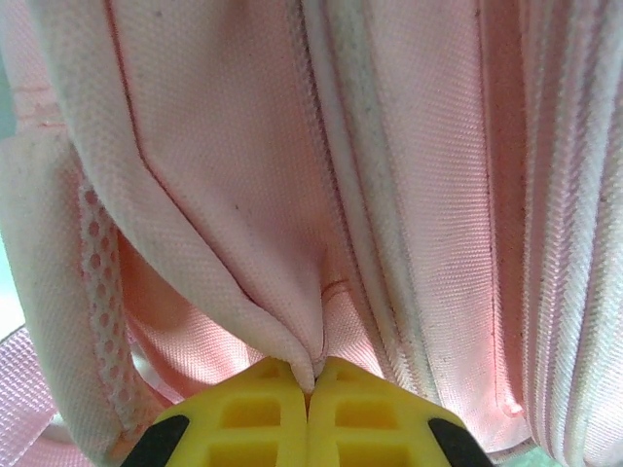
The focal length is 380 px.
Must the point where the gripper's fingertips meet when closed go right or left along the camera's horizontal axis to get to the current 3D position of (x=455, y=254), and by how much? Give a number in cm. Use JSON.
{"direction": "right", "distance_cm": 3.4}

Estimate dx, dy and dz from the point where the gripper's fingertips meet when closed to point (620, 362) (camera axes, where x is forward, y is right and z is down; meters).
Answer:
(0.004, 0.078, -0.002)

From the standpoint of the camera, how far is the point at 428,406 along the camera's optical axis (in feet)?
0.221

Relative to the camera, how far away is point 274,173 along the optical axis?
0.271 feet

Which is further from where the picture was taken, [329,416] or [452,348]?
[452,348]

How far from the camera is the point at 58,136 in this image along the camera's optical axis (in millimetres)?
63

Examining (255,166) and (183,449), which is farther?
(255,166)

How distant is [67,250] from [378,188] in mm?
61

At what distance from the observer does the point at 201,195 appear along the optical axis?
7.0cm

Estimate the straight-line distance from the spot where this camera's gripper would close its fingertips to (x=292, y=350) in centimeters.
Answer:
2.4

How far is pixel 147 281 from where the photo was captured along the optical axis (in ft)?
0.277

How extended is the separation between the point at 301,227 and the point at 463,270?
0.043 m

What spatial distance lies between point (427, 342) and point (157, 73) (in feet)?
0.284

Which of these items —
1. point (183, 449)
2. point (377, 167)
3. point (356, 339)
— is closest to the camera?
point (183, 449)

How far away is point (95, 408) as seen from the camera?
0.252 ft

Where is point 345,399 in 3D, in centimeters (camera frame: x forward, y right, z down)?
(7.1, 0.7, 3.1)

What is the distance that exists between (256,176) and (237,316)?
0.096ft

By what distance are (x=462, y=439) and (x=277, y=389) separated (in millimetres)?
33

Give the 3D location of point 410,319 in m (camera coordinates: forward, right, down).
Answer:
(0.096, 0.026, 0.022)

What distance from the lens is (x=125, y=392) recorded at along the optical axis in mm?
80

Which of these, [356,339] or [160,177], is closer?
[160,177]

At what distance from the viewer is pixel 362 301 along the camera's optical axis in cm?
9.7

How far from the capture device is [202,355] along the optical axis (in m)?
0.096

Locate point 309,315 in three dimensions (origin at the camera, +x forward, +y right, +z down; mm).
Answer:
(80, 0, 17)

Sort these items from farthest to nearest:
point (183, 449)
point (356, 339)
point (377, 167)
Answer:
1. point (356, 339)
2. point (377, 167)
3. point (183, 449)
